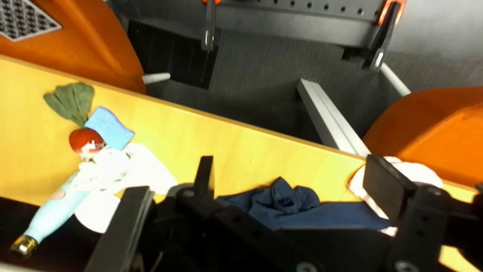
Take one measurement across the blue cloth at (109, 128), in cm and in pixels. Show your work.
Physical span ≈ 6.1 cm
Edge pixels: (102, 138), (117, 119)
Span in the image = √((117 − 102)² + (138 − 119)²) = 24 px
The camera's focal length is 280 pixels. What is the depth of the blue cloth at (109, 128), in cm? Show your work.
Depth = focal length × physical span / span in the image = 280 × 6.1 / 24 = 71.2 cm
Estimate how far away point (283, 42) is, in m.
1.322
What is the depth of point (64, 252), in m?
0.808
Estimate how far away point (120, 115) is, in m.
0.701
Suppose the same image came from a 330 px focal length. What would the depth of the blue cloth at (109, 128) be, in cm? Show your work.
Depth = focal length × physical span / span in the image = 330 × 6.1 / 24 = 83.9 cm
